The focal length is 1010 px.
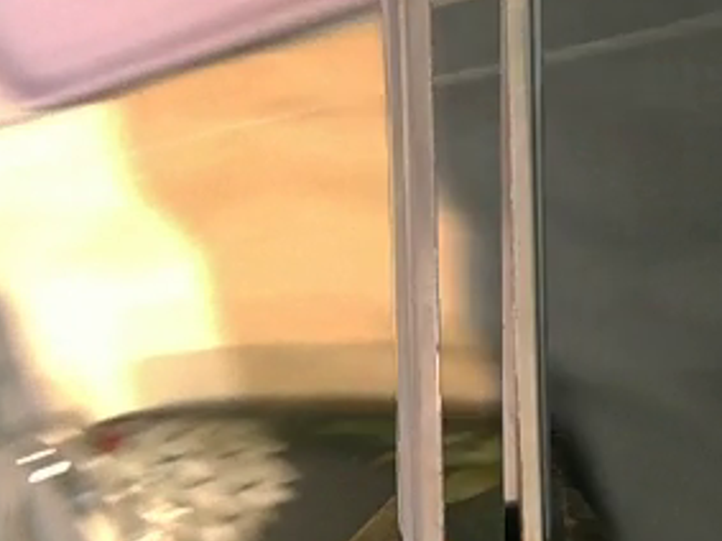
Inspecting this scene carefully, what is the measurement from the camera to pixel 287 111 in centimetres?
28.5

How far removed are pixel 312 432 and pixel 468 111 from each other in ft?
0.369

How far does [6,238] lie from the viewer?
38.3 centimetres

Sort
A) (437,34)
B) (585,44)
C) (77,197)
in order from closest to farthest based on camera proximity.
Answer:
1. (585,44)
2. (437,34)
3. (77,197)

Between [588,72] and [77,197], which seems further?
[77,197]

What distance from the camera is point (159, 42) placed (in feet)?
1.049

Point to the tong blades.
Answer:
(419, 141)

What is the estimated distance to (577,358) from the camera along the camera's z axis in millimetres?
258

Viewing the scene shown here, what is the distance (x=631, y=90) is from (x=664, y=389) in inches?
2.92

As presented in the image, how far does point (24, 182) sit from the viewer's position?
35.9cm

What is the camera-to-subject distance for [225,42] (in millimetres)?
301

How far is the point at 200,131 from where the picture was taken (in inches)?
12.03

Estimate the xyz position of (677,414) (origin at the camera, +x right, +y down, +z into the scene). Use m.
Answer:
(0.080, 0.036, 0.245)

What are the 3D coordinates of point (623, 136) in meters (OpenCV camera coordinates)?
(0.061, -0.031, 0.231)

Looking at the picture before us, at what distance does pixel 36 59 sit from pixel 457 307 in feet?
0.569

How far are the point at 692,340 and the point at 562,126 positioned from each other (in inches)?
2.38

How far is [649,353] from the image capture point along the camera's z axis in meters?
0.245

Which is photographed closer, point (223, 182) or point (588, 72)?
point (588, 72)
